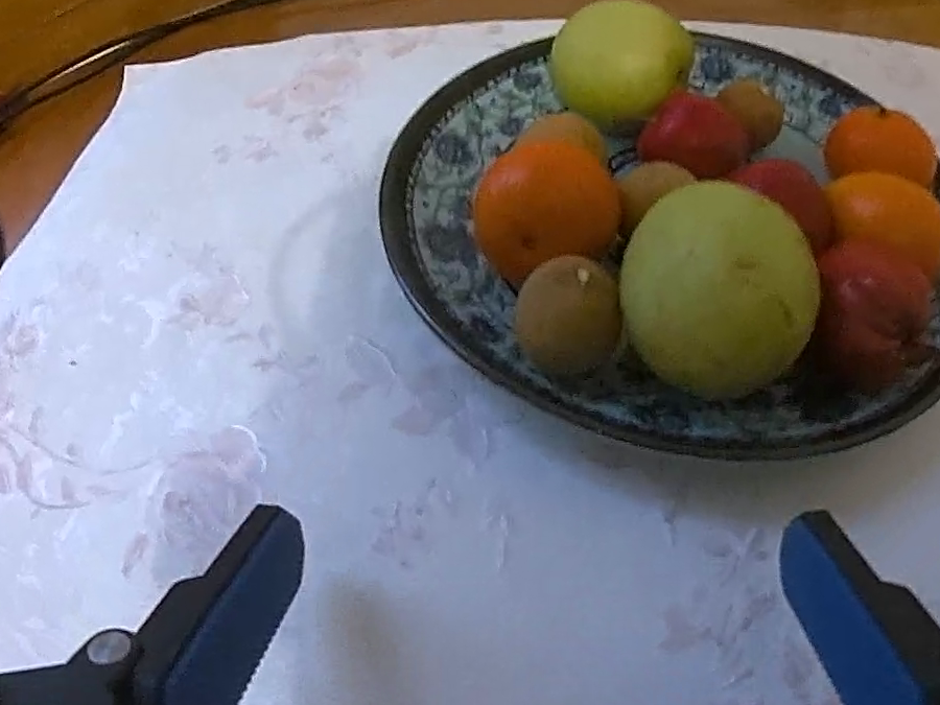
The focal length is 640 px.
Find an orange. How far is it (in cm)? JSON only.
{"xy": [544, 200], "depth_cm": 13.9}
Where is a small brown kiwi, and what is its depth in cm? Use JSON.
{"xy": [567, 318], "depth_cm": 13.0}
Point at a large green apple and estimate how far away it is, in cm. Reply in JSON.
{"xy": [719, 285], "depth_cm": 11.2}
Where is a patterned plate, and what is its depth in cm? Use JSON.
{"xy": [435, 167], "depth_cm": 18.3}
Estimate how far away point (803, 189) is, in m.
0.15
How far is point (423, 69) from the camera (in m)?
0.25
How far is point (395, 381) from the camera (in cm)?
15.2
